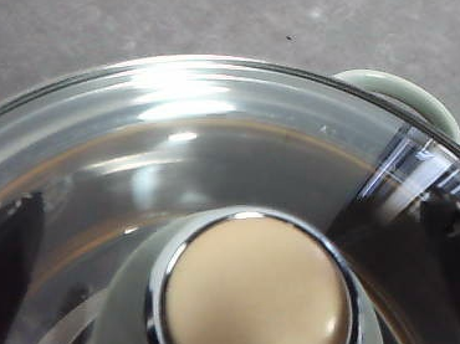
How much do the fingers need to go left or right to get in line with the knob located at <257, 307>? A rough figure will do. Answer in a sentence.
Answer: Compared with the fingertips, the knob located at <257, 307> sits off to the side by 5 mm to the right.
